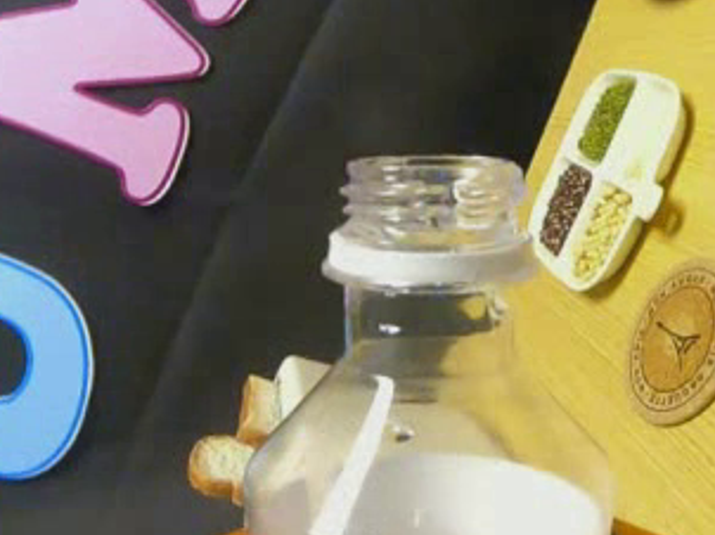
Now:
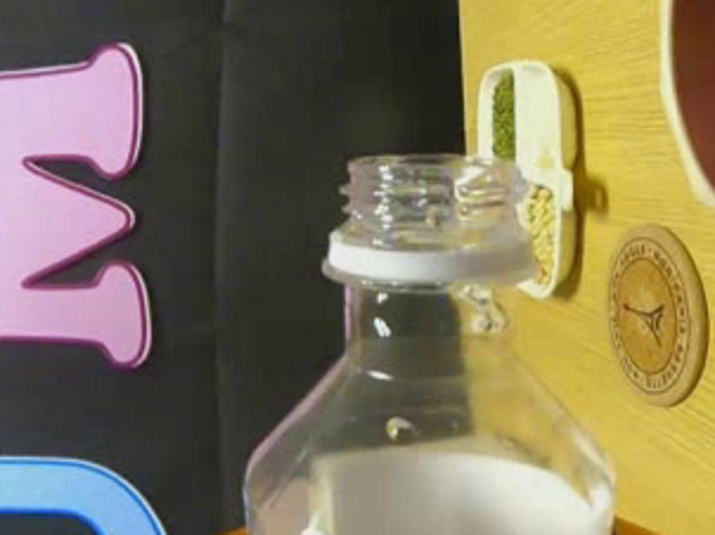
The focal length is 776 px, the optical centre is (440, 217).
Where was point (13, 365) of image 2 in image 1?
[25, 158]
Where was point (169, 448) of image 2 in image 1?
[136, 292]
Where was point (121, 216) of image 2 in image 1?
[197, 60]
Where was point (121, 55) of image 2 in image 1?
out of view
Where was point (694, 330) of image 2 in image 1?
out of view
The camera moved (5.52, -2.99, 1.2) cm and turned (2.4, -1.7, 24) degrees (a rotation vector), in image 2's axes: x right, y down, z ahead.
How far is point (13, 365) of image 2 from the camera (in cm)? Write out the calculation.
In image 1: (25, 158)
Lens distortion: too large to triangulate
Depth by eye ≈ 68.5 cm
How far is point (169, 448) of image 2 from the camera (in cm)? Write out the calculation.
In image 1: (136, 292)
Lens distortion: too large to triangulate
Depth by eye ≈ 70.8 cm
